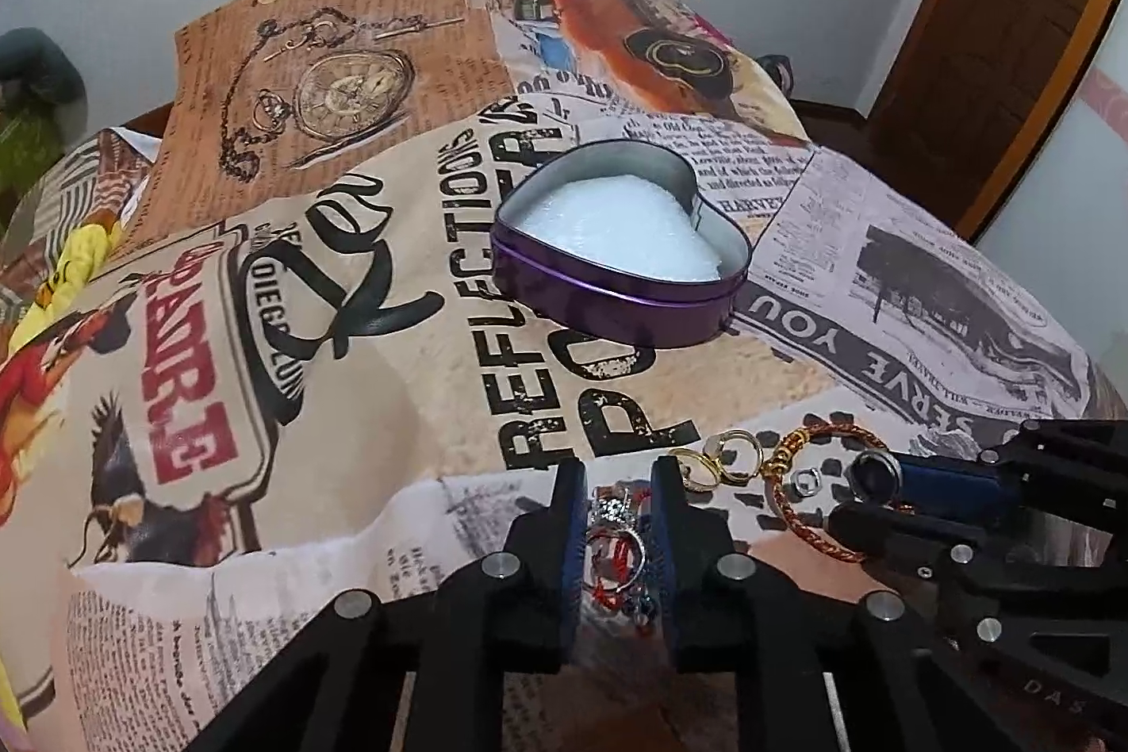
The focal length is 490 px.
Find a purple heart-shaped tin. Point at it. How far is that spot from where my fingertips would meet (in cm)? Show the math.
Where the fingertips would meet: at (620, 477), depth ≈ 13.1 cm
Purple heart-shaped tin: at (596, 299), depth ≈ 17.6 cm
Ahead = object depth - fingertip depth = 17.6 - 13.1 = 4.5 cm
Right of the fingertips ≈ -0.9 cm
Down from the fingertips ≈ -5.3 cm
Straight-line distance = sqrt(ahead^2 + right^2 + down^2) = sqrt(4.5^2 + (-0.9)^2 + (-5.3)^2) = 7.0 cm
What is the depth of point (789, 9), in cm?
138.3
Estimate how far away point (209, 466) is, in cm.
13.0
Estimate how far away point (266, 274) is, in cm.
18.1
